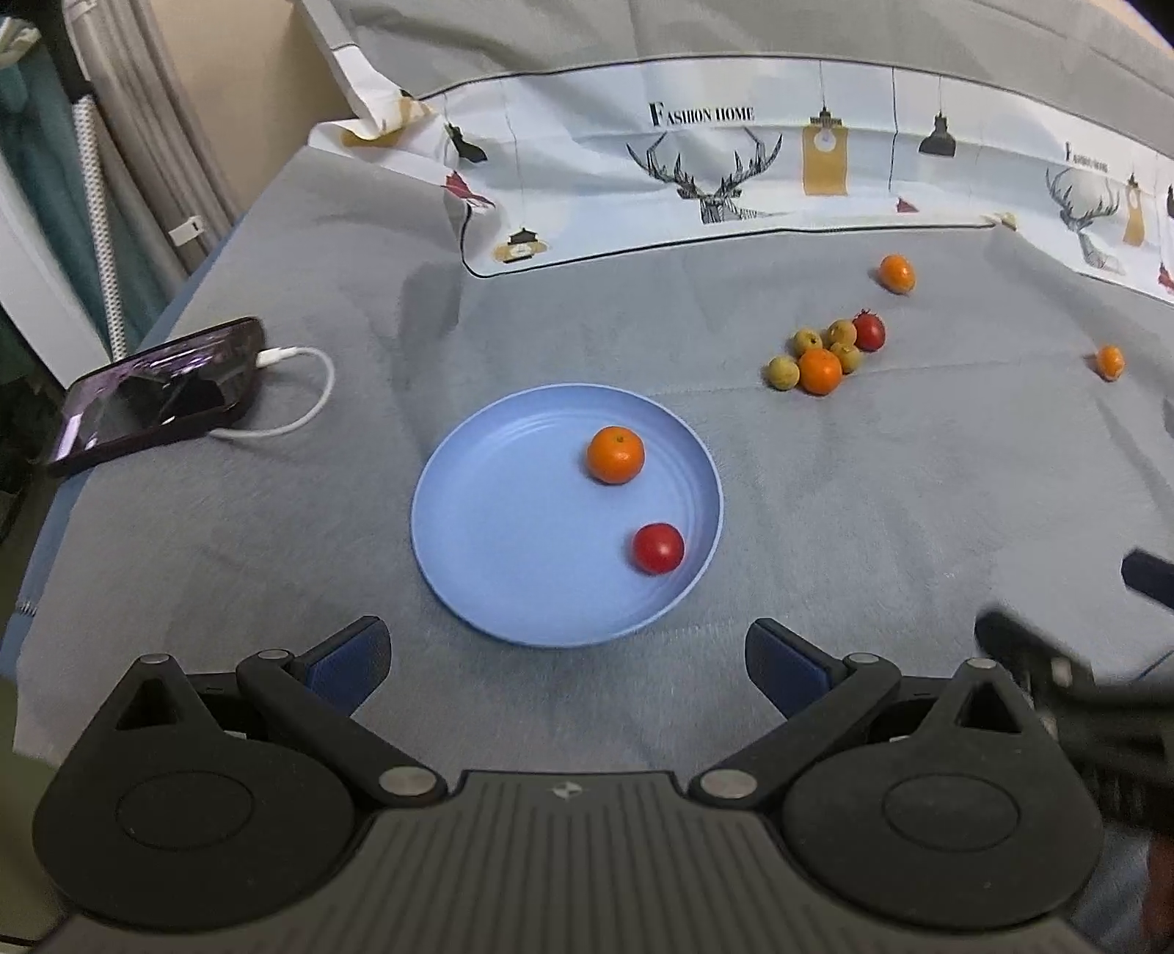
Say someone nudges the phone straight away from the middle of the picture. Would it slide right or left?
[A] left
[B] right
Answer:
[A] left
Interpolating halfway from the red tomato at pixel (659, 547) toward the phone, is the new point to the right or left of where you started?
[A] left
[B] right
Answer:
[A] left
If you pan a magnifier downward starting at the photo's top edge, which of the phone or the red tomato at pixel (659, 547) does it pass over first?
[A] the phone
[B] the red tomato
Answer:
[A] the phone
